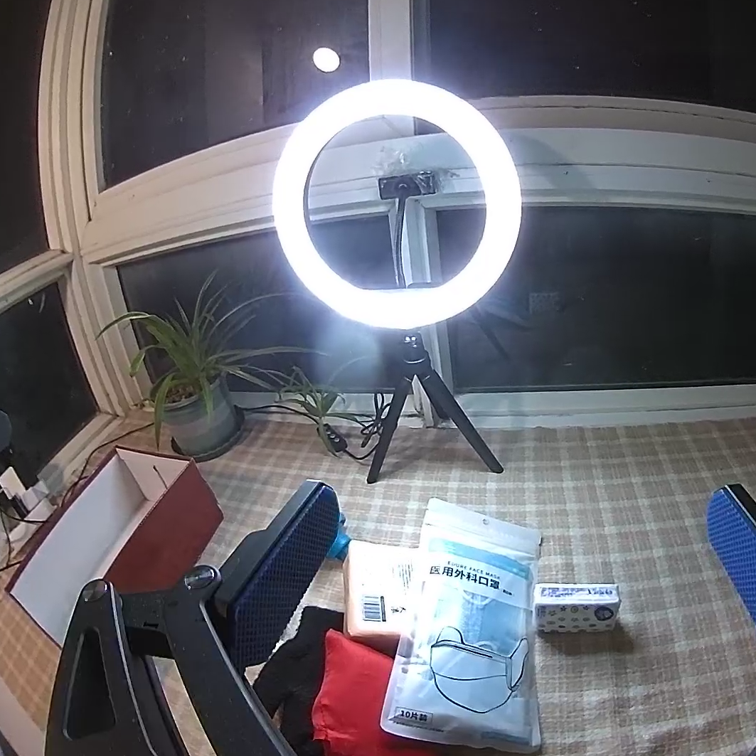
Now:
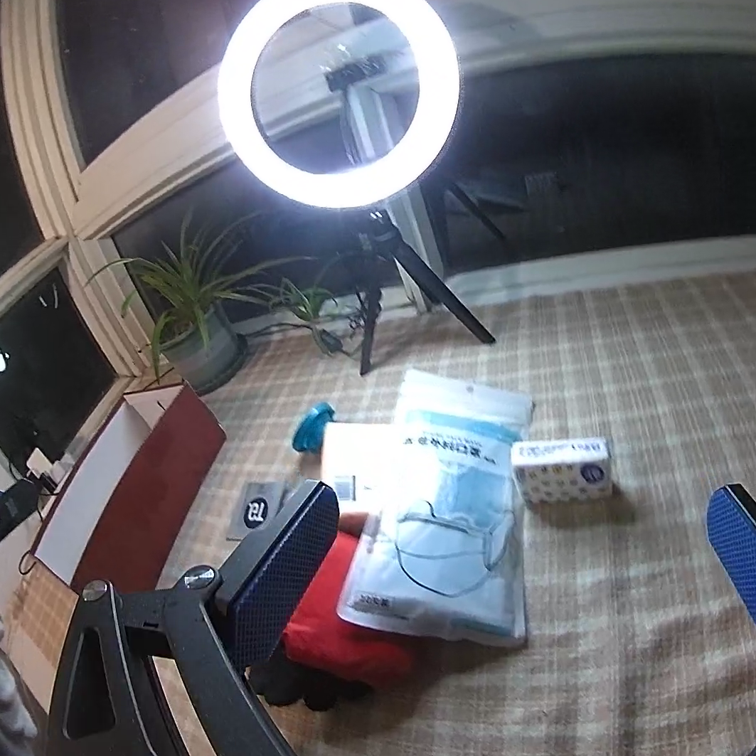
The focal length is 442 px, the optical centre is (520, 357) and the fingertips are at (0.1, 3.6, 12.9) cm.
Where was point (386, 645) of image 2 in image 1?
[420, 752]
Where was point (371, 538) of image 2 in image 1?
[405, 659]
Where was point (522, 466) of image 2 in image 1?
[544, 605]
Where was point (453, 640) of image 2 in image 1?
[480, 748]
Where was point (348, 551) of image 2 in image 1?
[384, 670]
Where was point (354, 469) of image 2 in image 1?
[382, 589]
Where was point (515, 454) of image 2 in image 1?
[537, 593]
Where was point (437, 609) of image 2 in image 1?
[469, 724]
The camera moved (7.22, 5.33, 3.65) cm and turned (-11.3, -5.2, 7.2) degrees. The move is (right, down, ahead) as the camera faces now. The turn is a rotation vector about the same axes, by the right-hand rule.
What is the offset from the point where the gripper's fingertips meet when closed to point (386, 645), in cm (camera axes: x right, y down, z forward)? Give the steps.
Same point in image 1: (420, 752)
Lens distortion: too large to triangulate
Estimated depth ≈ 23.4 cm
Right of the camera ≈ -8.8 cm
Down from the camera ≈ 18.9 cm
From the fingertips = (right, down, depth) − fingertips = (-8.8, 18.9, 23.4) − (0.1, 3.6, 12.9) = (-8.9, 15.3, 10.5) cm
Between the fingers? no
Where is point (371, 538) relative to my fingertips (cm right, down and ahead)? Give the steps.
Same point in image 1: (405, 659)
Lens distortion: significant, but it mostly cancels in the depth
Without the rotation = (405, 659) rotated by (11.3, 5.2, -7.2) degrees = (485, 550)
Parallax in x = 485 − 371 = 114 px
Pixels from centre = 485 − 520 = -35 px
Depth = (focal length × move right − pixels from centre × move ahead) / parallax = (442 × 7.22 − (-35) × 3.65) / 114 = (3191.24 − (-127.75)) / 114 = 3318.99 / 114 = 29.1 cm
Right of the camera ≈ -11.0 cm
Down from the camera ≈ 13.3 cm
From the fingertips = (right, down, depth) − fingertips = (-11.0, 13.3, 29.1) − (0.1, 3.6, 12.9) = (-11.1, 9.7, 16.2) cm
Between the fingers? no
